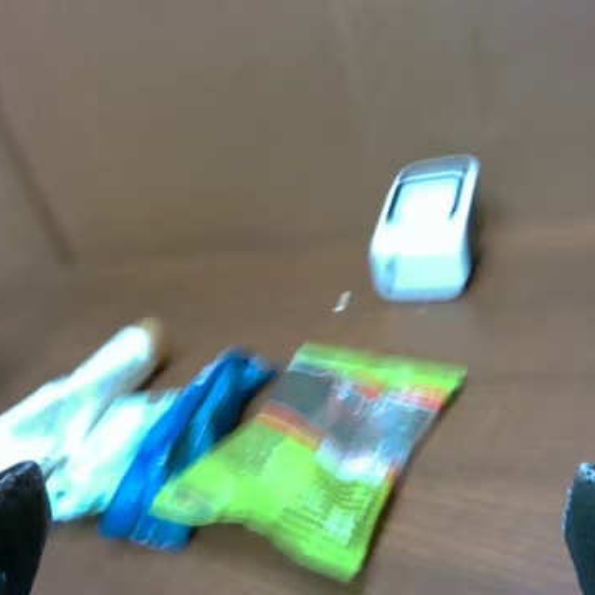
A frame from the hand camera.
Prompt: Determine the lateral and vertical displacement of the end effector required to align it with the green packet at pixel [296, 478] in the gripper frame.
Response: left: 0.6 cm, down: 15.9 cm

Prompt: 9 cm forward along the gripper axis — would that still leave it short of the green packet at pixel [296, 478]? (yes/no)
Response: yes

